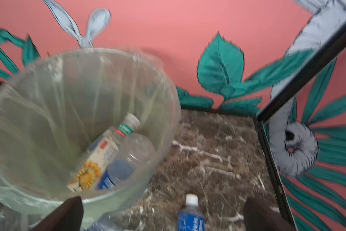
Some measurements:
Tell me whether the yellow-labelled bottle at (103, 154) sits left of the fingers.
yep
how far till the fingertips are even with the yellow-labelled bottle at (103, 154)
Around 8.8in forward.
